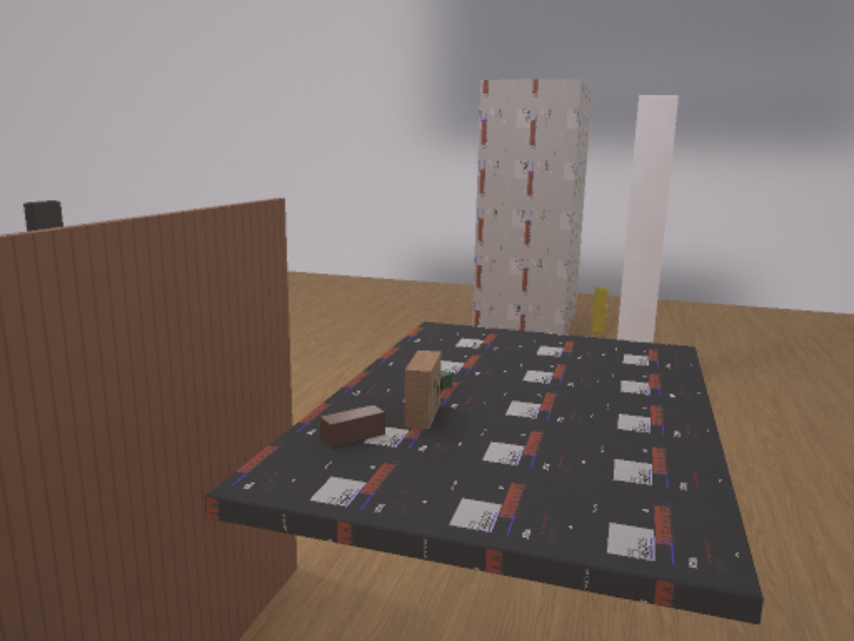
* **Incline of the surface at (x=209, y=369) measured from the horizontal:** 90°
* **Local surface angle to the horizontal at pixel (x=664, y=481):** 0°
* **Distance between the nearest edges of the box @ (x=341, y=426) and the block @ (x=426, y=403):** 3.7 cm
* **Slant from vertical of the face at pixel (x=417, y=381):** 0°
